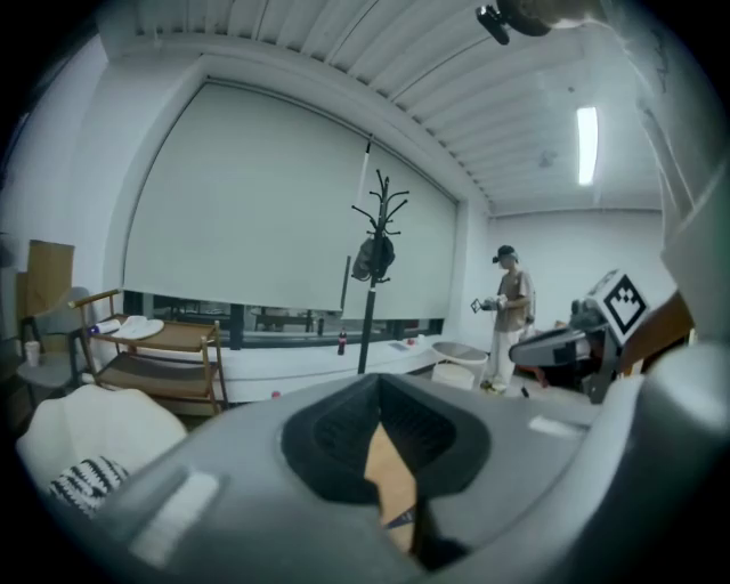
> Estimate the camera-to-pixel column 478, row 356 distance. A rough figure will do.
1.6 meters
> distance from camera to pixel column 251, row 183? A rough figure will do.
1.0 meters
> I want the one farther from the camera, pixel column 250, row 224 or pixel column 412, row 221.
pixel column 412, row 221
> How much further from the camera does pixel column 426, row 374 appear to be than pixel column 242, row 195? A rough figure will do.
0.9 meters
